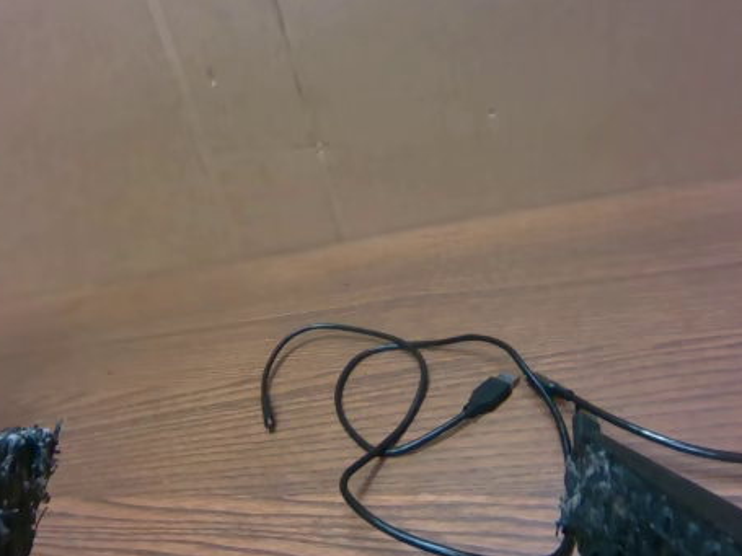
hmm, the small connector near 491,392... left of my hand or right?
Right.
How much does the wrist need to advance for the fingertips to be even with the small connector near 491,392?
8.2 inches.
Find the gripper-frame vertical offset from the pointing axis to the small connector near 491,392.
Down 5.9 inches.
